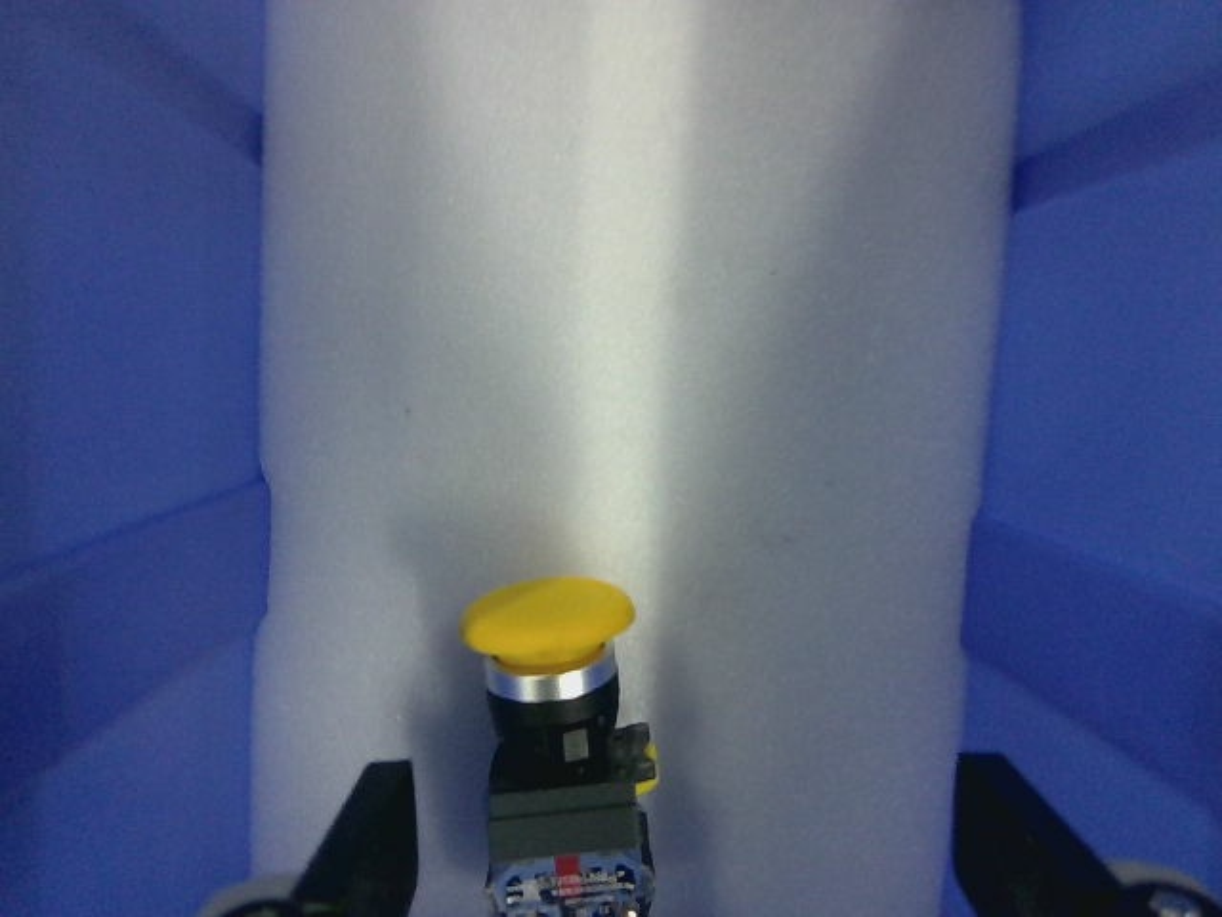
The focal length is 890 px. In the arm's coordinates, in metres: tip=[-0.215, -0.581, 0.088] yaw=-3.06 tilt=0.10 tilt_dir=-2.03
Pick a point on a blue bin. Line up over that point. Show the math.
Blue bin: at (134, 495)
Where the gripper would land: (651, 687)
Gap right in the picture ~ -0.093 m
Gap up in the picture ~ 0.054 m
Picture right, in the arm's axes = (cos(yaw), sin(yaw)) = (cos(-3.06), sin(-3.06)) = (-0.997, -0.082)
Picture up, in the arm's axes = (-sin(yaw), cos(yaw)) = (0.082, -0.997)
Move = gap right * picture right + gap up * picture up = -0.093 * (-0.997, -0.082) + 0.054 * (0.082, -0.997) = (0.097, -0.046) m
Target = tip + move = (-0.215, -0.581) + (0.097, -0.046) = (-0.118, -0.627) m
Distance to move = sqrt(0.097**2 + (-0.046)**2) = 0.107 m
Lined up before the move (within 0.02 m)? 0.107 >= 0.02, so no
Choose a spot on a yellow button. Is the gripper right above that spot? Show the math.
Yellow button: at (541, 625)
Where the gripper would land: (651, 687)
Gap right in the picture ~ -0.025 m
Gap up in the picture ~ 0.022 m
Picture right, in the arm's axes = (cos(yaw), sin(yaw)) = (cos(-3.06), sin(-3.06)) = (-0.997, -0.082)
Picture up, in the arm's axes = (-sin(yaw), cos(yaw)) = (0.082, -0.997)
Move = gap right * picture right + gap up * picture up = -0.025 * (-0.997, -0.082) + 0.022 * (0.082, -0.997) = (0.027, -0.020) m
Target = tip + move = (-0.215, -0.581) + (0.027, -0.020) = (-0.188, -0.601) m
Distance to move = sqrt(0.027**2 + (-0.020)**2) = 0.034 m
Lined up (within 0.02 m)? 0.034 >= 0.02, so no
